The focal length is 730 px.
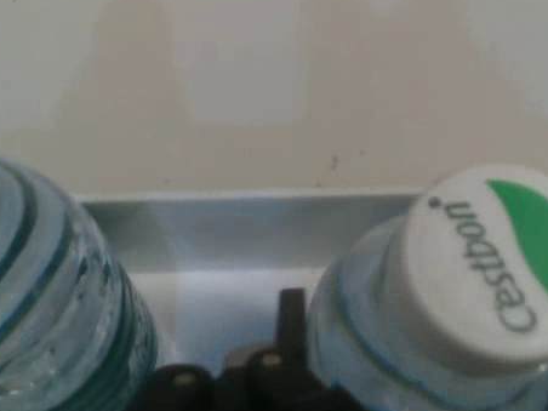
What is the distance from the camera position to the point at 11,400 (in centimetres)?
17.2

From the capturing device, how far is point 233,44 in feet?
1.139

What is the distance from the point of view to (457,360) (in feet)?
0.379

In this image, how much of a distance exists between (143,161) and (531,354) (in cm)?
23.7

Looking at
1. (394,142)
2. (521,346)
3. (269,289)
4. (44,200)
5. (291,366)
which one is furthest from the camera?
(394,142)

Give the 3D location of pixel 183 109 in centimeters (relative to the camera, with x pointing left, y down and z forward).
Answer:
(4.1, -4.4, 33.3)

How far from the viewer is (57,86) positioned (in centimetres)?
33.6

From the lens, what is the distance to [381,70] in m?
0.343

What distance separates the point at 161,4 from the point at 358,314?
0.258 metres

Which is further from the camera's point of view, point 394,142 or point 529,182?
point 394,142

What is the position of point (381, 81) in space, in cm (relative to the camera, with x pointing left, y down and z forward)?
(-5.0, -5.8, 34.1)

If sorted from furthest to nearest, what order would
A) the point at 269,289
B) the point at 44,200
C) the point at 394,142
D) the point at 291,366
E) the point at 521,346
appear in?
1. the point at 394,142
2. the point at 269,289
3. the point at 44,200
4. the point at 291,366
5. the point at 521,346

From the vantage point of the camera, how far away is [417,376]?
0.127 m

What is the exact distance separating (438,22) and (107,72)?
0.159 metres

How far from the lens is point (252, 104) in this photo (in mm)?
335

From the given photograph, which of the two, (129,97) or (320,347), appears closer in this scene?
(320,347)

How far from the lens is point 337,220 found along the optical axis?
254 mm

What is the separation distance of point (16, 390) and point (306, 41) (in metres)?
0.228

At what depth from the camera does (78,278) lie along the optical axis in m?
0.166

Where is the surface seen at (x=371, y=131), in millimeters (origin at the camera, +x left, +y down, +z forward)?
(-44, -34, 331)

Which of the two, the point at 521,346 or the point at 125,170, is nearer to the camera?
the point at 521,346

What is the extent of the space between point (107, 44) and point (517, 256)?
271 mm

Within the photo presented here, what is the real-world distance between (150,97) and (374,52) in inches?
4.21
